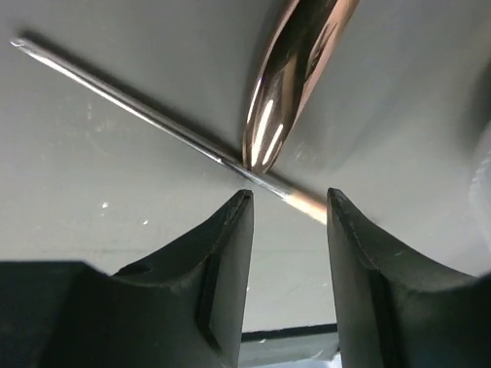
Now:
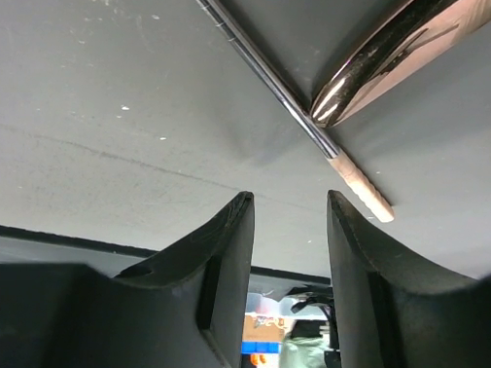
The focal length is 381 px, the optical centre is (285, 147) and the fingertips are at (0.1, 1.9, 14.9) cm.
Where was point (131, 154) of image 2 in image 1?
[126, 244]
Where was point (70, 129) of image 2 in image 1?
[68, 237]
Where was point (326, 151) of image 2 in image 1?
[280, 192]
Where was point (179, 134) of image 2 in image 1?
[157, 215]
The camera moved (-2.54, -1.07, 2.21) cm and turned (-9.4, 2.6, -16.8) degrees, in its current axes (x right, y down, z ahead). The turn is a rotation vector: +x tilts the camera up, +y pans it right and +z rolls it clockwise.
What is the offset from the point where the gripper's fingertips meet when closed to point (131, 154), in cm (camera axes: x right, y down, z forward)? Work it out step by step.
Match in image 1: (126, 244)
Lens distortion: small
With the camera's turn undone = (126, 244) rotated by (9.4, -2.6, 16.8) degrees = (96, 130)
Shift in x = 96 - 131 = -35 px
Pixels from centre = 96 - 285 = -189 px
Depth = (focal length * move right - pixels from centre * move ahead) / shift = (381 * (-2.54) - (-189) * 2.21) / (-35) = (-967.74 - (-417.69)) / (-35) = -550.05 / (-35) = 15.7 cm
Right of the camera = (x - centre x) * depth / focal length = (131 - 285) * 15.7 / 381 = -6.3 cm
Down from the camera = (y - centre y) * depth / focal length = (154 - 147) * 15.7 / 381 = 0.3 cm
From the fingertips = (right, down, depth) - fingertips = (-6.3, 0.3, 15.7) - (0.1, 1.9, 14.9) = (-6.4, -1.6, 0.8) cm
Would the fingertips close on that exact spot? no
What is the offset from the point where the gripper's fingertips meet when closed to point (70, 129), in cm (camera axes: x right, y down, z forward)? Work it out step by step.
Match in image 1: (68, 237)
Lens distortion: small
With the camera's turn undone = (68, 237) rotated by (9.4, -2.6, 16.8) degrees = (39, 106)
Shift in x = 39 - 70 = -31 px
Pixels from centre = 39 - 285 = -246 px
Depth = (focal length * move right - pixels from centre * move ahead) / shift = (381 * (-2.54) - (-246) * 2.21) / (-31) = (-967.74 - (-543.66)) / (-31) = -424.08 / (-31) = 13.7 cm
Right of the camera = (x - centre x) * depth / focal length = (70 - 285) * 13.7 / 381 = -7.7 cm
Down from the camera = (y - centre y) * depth / focal length = (129 - 147) * 13.7 / 381 = -0.6 cm
From the fingertips = (right, down, depth) - fingertips = (-7.7, -0.6, 13.7) - (0.1, 1.9, 14.9) = (-7.8, -2.5, -1.2) cm
Would the fingertips close on that exact spot? no
